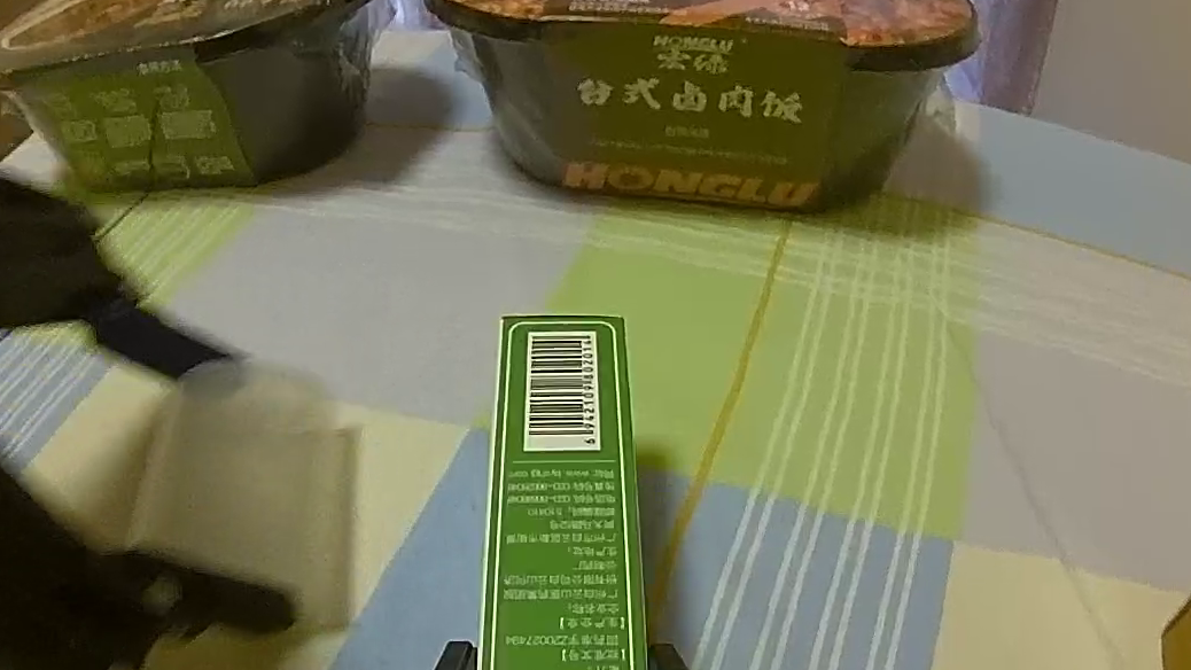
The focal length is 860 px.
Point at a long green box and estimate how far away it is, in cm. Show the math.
Pixel: (565, 516)
Endpoints: (483, 585), (643, 585)
Size in the image = 643 - 483 = 160 px
Actual size: about 2.7 cm
Distance = focal length * actual size / size in the image = 860 * 2.7 / 160 = 14.5 cm
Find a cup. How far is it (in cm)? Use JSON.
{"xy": [301, 470], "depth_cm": 24.6}
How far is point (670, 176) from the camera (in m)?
0.310
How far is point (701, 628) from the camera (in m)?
0.210
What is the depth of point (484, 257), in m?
0.311
